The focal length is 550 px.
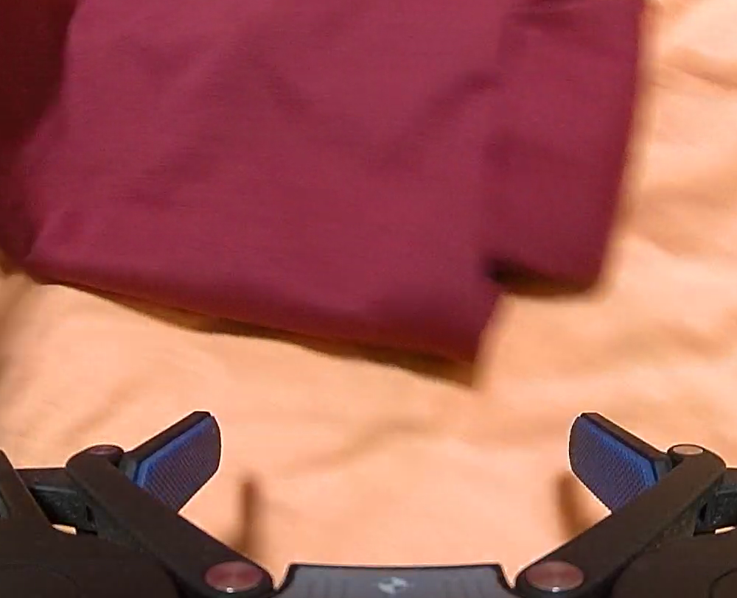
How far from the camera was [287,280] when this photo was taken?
21.5 cm

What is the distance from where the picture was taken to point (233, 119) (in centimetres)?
25.3

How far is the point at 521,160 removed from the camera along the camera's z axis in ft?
0.698

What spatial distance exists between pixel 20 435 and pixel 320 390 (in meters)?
0.151

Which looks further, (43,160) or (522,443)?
(43,160)

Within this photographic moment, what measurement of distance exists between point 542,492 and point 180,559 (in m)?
0.156

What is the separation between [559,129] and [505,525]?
0.526 ft

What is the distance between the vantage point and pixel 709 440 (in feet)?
0.588

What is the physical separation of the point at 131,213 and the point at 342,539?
0.580 feet

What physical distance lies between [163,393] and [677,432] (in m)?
0.209

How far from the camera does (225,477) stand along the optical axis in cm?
20.5

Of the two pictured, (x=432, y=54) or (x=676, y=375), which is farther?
(x=432, y=54)

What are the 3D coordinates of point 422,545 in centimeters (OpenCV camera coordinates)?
(1.9, 8.9, 18.5)

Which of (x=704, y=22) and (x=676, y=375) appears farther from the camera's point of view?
(x=704, y=22)

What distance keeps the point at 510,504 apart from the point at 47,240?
0.251 m

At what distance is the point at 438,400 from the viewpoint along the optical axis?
0.208 m

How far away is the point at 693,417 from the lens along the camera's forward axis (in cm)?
18.4

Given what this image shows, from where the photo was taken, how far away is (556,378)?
20.2 cm

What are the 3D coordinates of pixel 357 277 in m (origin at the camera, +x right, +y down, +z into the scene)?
(-0.004, -0.008, 0.208)

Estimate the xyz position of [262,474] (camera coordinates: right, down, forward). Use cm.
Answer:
(-4.1, 6.8, 20.4)

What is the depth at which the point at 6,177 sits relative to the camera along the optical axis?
25.6cm
